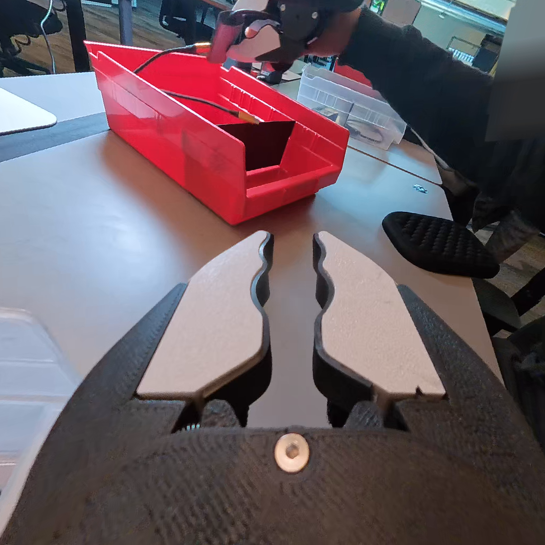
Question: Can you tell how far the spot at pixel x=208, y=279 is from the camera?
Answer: 0.098 meters

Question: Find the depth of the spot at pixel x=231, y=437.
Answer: 0.054 meters

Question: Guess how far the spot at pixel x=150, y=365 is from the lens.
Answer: 0.072 meters

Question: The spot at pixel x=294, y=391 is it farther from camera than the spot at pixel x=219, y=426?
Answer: yes

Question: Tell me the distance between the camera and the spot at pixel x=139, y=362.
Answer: 0.073 meters

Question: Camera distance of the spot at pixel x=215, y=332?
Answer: 0.079 meters

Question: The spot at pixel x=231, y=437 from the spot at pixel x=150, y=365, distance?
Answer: 0.029 meters

